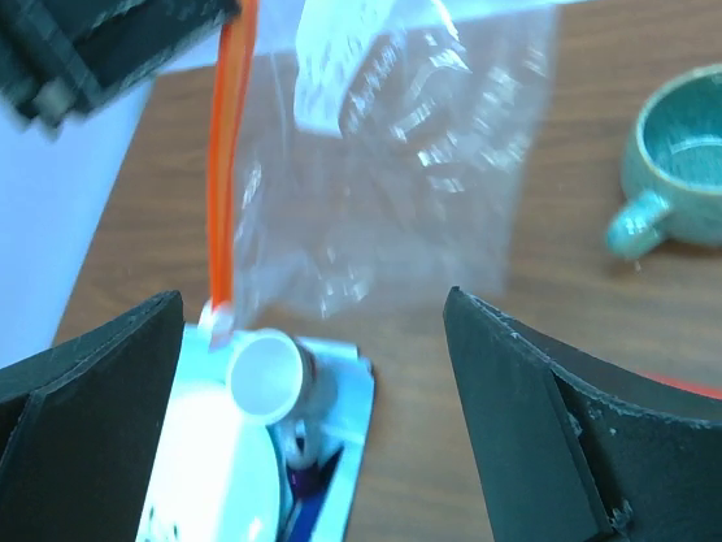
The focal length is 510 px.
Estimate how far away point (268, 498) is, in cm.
43.2
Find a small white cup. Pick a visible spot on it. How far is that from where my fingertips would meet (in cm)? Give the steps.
Where the fingertips would meet: at (312, 302), depth: about 14.9 cm
Small white cup: at (273, 372), depth: about 40.0 cm
Forward = object depth - fingertip depth = 40.0 - 14.9 = 25.1 cm
Right of the fingertips: about -3.3 cm
Down from the fingertips: about 8.5 cm
Straight-line distance = sqrt(forward^2 + right^2 + down^2) = sqrt(25.1^2 + (-3.3)^2 + 8.5^2) = 26.7 cm
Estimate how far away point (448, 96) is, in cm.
51.3
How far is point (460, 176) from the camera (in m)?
0.475
